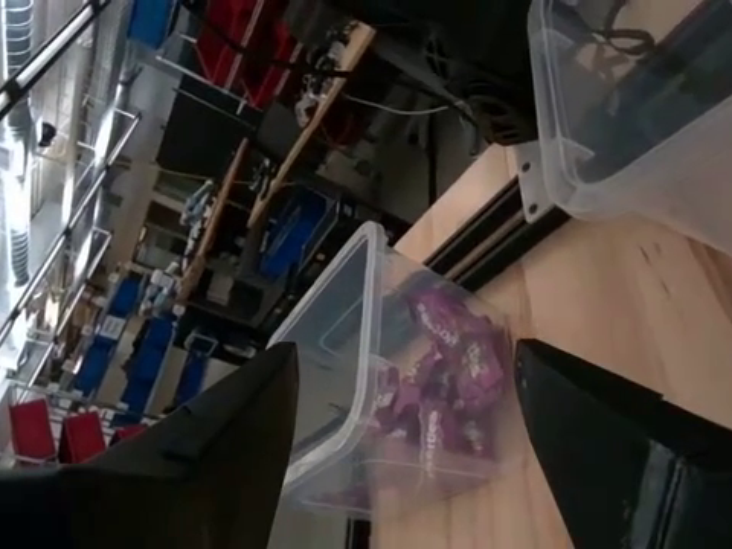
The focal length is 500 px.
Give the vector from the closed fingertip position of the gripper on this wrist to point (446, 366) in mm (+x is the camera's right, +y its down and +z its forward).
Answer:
(54, 54, 285)

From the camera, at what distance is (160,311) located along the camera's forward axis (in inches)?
142.77

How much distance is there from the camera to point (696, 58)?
32.7cm

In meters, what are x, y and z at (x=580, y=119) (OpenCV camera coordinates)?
(0.096, -0.069, 0.221)

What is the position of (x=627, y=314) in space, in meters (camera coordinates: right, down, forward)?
(0.170, 0.026, 0.319)

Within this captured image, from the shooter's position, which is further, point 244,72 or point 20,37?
point 20,37

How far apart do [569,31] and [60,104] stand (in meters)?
5.342

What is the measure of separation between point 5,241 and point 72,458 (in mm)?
3013

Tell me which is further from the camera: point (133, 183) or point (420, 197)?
point (133, 183)

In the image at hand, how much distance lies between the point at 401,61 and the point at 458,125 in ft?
1.462

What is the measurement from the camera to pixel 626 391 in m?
0.079

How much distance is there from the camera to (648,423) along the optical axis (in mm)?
67

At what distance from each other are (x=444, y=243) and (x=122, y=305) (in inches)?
160.30

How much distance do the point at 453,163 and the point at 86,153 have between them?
12.887 feet

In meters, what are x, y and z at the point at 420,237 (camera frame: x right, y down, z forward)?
(0.070, -0.048, 0.642)

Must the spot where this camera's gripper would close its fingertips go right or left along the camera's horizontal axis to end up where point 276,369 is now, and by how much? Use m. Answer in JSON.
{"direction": "left", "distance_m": 0.026}

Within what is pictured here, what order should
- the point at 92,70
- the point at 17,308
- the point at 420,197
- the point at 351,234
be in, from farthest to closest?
the point at 17,308, the point at 92,70, the point at 420,197, the point at 351,234

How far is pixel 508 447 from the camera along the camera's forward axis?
37.2cm

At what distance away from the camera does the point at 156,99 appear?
4.487m

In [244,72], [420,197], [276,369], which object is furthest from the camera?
[244,72]

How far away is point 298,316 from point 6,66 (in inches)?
178.85

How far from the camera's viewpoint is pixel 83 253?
16.154 feet

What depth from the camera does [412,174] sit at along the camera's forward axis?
2.868m

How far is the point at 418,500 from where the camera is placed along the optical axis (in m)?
0.426

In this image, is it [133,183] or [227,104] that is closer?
[227,104]

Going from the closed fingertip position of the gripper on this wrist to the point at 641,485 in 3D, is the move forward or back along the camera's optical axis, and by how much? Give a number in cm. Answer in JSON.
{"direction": "back", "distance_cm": 4.2}

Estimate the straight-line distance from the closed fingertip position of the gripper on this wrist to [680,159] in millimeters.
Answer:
111
